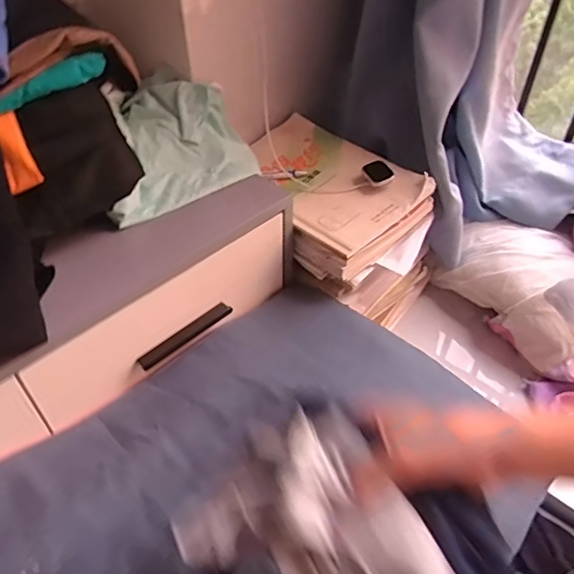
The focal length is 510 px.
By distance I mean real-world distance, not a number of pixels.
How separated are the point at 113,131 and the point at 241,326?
11.43 inches

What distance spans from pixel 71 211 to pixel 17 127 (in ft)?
0.333

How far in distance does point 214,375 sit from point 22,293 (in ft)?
0.759

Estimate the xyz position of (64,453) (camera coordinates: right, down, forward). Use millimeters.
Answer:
(-238, 178, 533)

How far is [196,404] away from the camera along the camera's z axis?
578 millimetres

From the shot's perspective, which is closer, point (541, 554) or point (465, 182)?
point (541, 554)

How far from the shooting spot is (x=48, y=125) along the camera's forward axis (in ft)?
1.850

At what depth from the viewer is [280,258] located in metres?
0.735

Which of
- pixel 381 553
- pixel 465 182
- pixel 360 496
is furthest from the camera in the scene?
pixel 465 182

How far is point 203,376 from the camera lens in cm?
60.9

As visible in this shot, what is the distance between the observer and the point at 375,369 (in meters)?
0.614

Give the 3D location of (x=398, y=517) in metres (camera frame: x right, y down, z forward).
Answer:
(0.070, 0.145, 0.316)

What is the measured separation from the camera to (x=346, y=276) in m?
0.710

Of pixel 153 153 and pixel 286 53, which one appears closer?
pixel 153 153

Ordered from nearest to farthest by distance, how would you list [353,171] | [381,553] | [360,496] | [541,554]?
1. [381,553]
2. [360,496]
3. [541,554]
4. [353,171]

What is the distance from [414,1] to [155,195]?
1.510 ft

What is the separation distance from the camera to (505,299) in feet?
2.628

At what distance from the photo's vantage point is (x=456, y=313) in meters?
0.873

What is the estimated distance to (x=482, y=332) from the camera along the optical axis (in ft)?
2.745

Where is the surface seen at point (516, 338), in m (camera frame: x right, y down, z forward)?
(0.354, 0.079, 0.787)

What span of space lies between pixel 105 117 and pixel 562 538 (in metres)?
0.741

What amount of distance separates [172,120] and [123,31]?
0.230 meters
